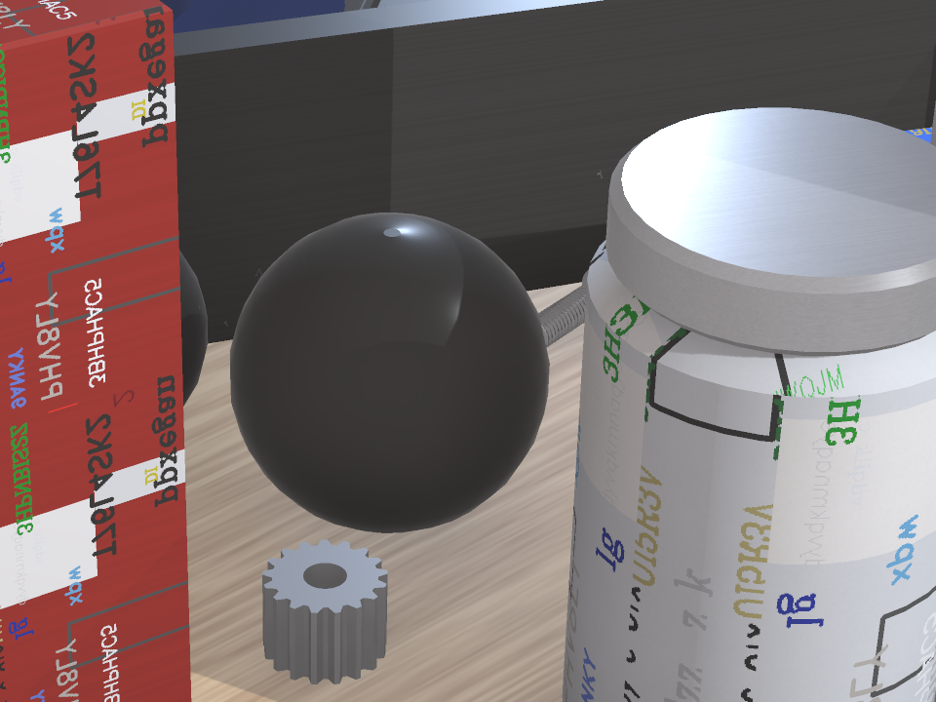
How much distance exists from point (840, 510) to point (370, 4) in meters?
0.36

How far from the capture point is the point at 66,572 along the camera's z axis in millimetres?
476

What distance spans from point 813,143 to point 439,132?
172 mm

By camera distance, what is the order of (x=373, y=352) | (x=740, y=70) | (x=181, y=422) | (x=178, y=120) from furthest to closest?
(x=740, y=70) → (x=178, y=120) → (x=373, y=352) → (x=181, y=422)

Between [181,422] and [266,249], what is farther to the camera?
[266,249]

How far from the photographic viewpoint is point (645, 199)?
476 mm

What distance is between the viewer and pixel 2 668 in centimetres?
47.7

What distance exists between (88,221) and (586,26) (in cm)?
23.2

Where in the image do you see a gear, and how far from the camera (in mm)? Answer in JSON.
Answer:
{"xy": [325, 611], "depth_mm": 544}

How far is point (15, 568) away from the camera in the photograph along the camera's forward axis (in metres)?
0.47

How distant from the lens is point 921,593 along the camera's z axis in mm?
494

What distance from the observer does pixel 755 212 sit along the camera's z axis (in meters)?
0.47

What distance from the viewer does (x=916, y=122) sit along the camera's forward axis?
2.299ft

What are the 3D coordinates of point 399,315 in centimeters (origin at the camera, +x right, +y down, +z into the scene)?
(-1.4, -0.7, 55.6)

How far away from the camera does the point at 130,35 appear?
43.3 centimetres

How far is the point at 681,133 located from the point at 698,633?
0.09 metres

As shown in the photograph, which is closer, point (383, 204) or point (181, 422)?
point (181, 422)

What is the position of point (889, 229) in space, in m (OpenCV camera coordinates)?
(0.070, -0.020, 0.469)
